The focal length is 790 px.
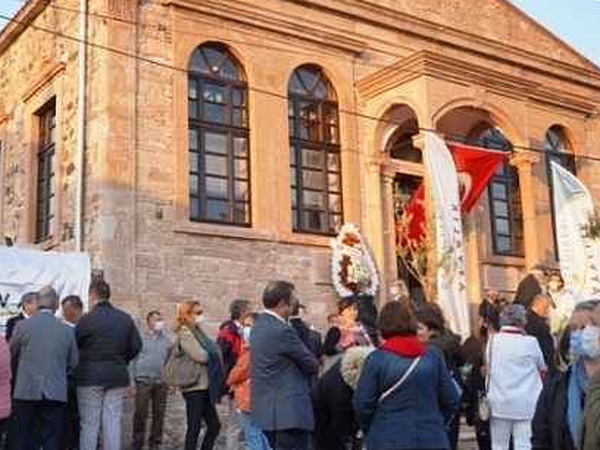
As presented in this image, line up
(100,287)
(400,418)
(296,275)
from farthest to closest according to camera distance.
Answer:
(296,275) > (100,287) > (400,418)

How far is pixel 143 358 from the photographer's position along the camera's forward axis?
32.0ft

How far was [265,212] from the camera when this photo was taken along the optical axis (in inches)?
520

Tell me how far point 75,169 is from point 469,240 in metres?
7.74

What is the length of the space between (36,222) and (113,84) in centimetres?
379

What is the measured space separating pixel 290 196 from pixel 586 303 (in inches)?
365

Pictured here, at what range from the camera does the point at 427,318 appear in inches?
228

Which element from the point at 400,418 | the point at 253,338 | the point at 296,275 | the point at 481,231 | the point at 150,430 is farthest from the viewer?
the point at 481,231

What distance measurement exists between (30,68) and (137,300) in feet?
19.8

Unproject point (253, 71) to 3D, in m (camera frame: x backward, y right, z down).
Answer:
(-13.69, -0.81, -2.66)

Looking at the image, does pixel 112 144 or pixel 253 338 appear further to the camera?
pixel 112 144

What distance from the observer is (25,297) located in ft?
24.2

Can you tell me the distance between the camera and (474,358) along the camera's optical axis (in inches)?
328

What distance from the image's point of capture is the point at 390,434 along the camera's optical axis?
4.58 meters

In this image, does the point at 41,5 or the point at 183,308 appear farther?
the point at 41,5

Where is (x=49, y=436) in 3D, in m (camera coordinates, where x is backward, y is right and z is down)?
(-6.85, -2.22, 1.87)

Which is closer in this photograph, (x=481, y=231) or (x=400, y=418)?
(x=400, y=418)

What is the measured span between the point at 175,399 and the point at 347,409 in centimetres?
669

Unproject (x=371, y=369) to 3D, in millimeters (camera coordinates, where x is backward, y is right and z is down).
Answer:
(-4756, 421, 863)

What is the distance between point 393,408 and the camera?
182 inches

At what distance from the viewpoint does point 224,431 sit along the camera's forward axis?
1174 centimetres

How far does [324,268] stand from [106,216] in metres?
4.10

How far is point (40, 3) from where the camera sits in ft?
46.1
